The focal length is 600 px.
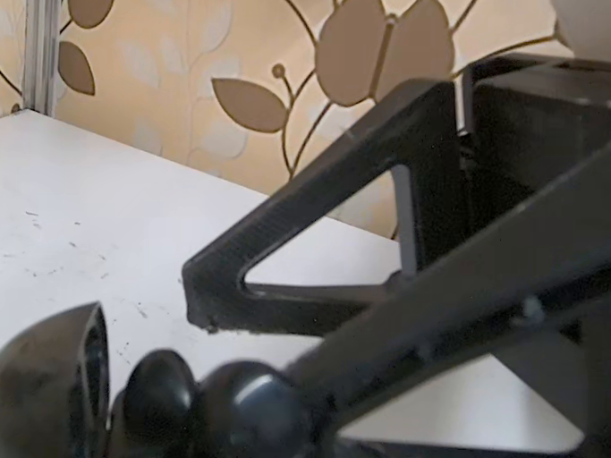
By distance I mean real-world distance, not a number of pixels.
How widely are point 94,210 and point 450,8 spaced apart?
42.9cm

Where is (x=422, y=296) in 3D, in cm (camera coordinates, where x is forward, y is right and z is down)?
(9.5, 1.6, 0.9)

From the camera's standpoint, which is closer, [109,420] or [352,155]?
[109,420]

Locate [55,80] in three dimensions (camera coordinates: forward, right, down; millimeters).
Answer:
(830, -375, -209)

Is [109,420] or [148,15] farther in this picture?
[148,15]

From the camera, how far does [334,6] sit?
0.703 metres

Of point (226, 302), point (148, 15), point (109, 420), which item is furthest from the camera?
point (148, 15)

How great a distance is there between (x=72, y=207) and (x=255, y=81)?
29.1 cm

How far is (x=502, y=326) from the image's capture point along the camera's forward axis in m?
0.095

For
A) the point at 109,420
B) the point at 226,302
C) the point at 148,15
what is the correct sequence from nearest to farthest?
the point at 109,420 < the point at 226,302 < the point at 148,15

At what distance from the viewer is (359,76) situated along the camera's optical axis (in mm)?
724

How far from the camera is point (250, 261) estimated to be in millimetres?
144

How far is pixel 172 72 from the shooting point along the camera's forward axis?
785 mm

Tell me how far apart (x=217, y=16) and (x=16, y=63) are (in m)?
0.304

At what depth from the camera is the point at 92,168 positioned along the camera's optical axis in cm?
67.4

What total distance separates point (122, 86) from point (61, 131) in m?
0.116

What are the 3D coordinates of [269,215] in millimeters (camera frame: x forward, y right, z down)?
(142, -10, -3)

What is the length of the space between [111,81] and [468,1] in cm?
46.9

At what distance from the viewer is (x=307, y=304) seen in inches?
5.98

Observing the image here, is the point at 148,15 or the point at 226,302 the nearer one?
the point at 226,302

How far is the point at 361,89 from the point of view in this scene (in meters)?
0.728

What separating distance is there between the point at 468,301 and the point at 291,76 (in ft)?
2.233

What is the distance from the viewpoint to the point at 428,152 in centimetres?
15.4
